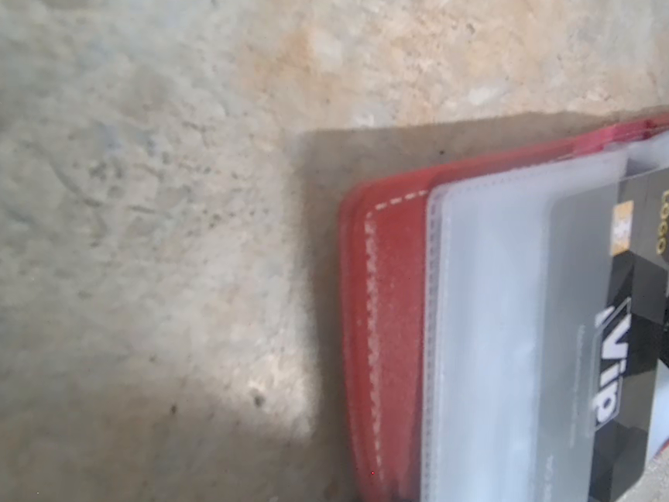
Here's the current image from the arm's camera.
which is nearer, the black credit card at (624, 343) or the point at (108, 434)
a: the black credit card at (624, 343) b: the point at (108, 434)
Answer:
b: the point at (108, 434)
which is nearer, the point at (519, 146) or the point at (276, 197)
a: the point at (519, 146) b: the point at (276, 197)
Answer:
b: the point at (276, 197)
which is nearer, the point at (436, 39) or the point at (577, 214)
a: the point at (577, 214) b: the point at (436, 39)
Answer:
b: the point at (436, 39)
